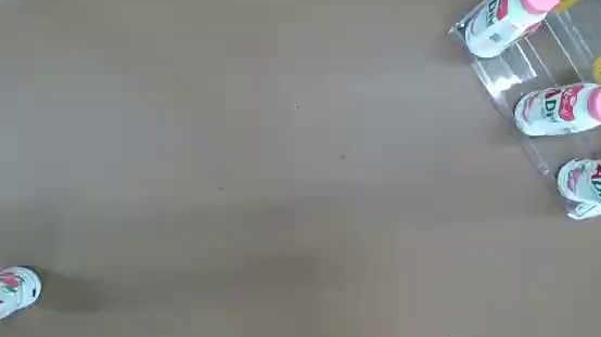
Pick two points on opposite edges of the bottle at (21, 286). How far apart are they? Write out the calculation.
Physical size: about 6.7 cm
Edge pixels: (21, 266), (21, 309)
Size in the image = 309 - 266 = 43 px
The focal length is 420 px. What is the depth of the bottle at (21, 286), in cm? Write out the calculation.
Distance from the camera = focal length * physical size / size in the image = 420 * 6.7 / 43 = 65.4 cm
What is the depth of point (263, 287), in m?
0.68
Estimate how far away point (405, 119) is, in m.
0.64
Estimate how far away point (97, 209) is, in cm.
65.9
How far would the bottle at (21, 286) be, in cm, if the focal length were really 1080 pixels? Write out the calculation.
Distance from the camera = focal length * physical size / size in the image = 1080 * 6.7 / 43 = 168.3 cm
